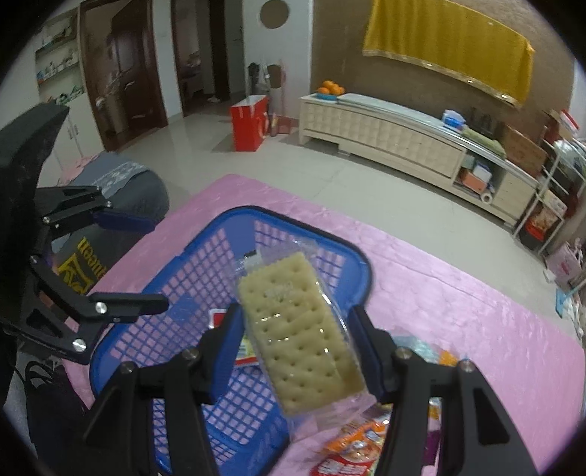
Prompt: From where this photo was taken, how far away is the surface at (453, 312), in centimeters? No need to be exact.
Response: 29 cm

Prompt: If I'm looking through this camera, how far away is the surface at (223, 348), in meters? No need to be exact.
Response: 0.08 m

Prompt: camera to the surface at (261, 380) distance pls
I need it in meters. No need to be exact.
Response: 0.24 m

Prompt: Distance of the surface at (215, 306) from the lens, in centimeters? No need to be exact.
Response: 28 cm

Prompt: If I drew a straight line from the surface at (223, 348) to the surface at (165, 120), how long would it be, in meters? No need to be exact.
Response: 2.98 m

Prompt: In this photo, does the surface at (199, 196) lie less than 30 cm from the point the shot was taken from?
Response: No

